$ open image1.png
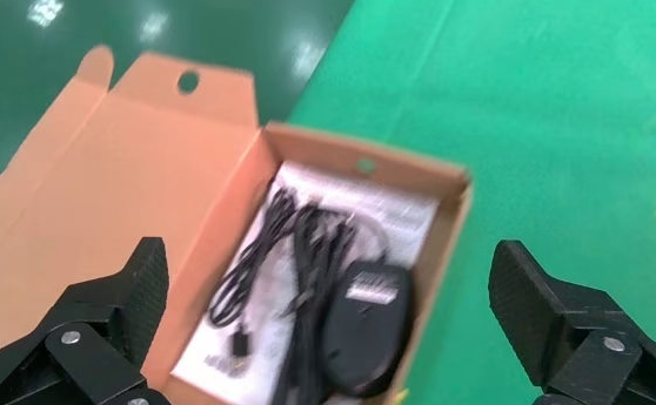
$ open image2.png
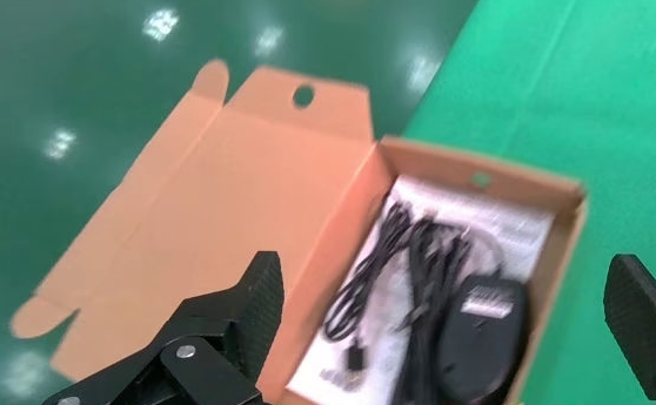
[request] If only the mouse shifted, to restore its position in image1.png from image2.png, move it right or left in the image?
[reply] left
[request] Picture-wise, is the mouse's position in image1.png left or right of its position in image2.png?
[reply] left
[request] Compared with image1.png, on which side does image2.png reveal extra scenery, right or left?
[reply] left
